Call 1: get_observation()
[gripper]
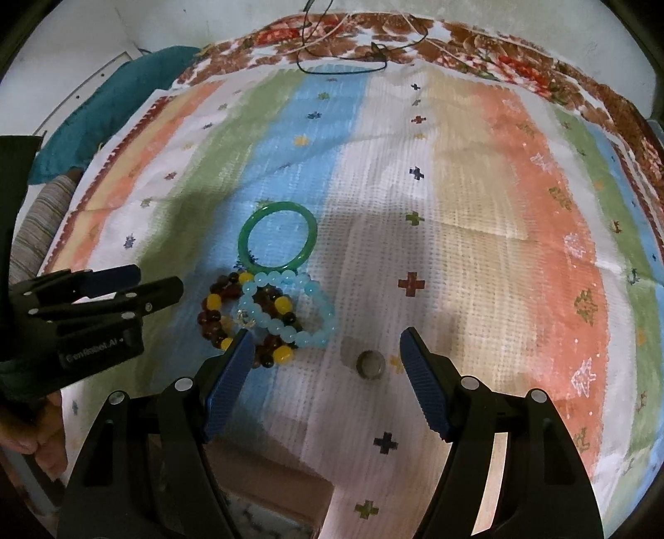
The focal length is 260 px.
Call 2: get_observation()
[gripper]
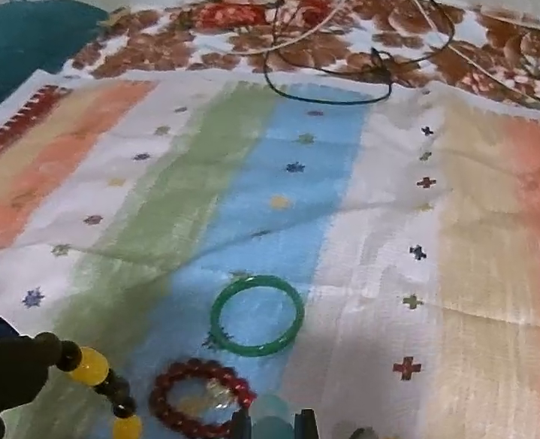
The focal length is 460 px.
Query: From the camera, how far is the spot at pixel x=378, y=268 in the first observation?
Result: roughly 19.4 cm
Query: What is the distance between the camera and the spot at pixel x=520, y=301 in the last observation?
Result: roughly 33.6 cm
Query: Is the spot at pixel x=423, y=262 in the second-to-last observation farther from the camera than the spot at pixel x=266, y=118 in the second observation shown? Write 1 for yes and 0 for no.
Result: 0
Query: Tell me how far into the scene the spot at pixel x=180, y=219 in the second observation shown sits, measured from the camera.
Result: roughly 45.3 cm
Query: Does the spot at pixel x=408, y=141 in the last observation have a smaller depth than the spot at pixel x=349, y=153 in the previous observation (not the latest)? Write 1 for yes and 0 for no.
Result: 0
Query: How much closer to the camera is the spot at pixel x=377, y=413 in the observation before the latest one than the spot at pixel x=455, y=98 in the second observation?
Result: 47.1 cm
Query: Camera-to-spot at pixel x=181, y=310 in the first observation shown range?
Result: roughly 20.2 cm
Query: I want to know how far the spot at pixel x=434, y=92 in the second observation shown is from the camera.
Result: roughly 63.3 cm
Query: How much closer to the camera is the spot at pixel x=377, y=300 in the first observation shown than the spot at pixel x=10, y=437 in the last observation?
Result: 8.9 cm
